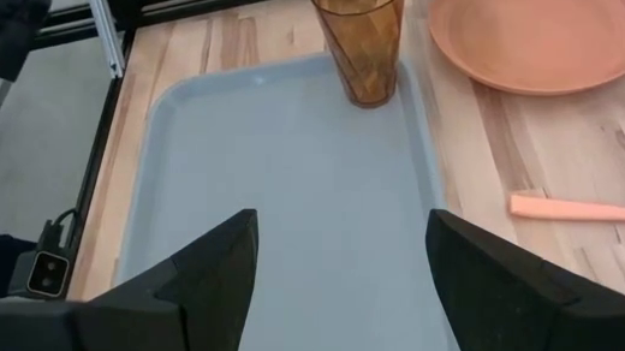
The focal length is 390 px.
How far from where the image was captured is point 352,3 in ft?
1.417

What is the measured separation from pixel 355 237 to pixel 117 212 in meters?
0.310

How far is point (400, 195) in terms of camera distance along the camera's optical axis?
16.83 inches

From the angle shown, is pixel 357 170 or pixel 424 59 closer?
pixel 357 170

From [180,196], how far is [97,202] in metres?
0.120

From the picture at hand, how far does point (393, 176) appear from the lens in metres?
0.441

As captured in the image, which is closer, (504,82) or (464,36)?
(504,82)

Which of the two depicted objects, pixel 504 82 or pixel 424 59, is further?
pixel 424 59

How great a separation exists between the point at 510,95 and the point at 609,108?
0.334ft

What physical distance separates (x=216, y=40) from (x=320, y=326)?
18.58 inches

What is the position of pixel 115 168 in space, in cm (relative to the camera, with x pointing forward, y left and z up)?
(53.4, 27.4, 0.9)

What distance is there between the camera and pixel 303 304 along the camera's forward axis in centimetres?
39.4

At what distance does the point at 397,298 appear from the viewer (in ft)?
1.240

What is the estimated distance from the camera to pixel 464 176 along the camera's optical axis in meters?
0.427

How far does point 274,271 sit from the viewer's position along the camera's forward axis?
1.369 feet

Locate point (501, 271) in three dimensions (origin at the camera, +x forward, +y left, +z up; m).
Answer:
(0.071, -0.035, -0.017)

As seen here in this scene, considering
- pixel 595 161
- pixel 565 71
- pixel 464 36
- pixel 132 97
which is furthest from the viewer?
pixel 132 97

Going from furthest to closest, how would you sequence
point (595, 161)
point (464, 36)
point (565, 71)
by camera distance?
1. point (464, 36)
2. point (565, 71)
3. point (595, 161)

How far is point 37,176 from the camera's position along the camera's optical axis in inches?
64.99

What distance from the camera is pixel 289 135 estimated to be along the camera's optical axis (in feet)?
1.647

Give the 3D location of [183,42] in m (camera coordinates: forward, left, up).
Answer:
(0.641, 0.219, 0.225)

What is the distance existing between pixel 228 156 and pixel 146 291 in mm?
454

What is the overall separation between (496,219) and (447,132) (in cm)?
11.6
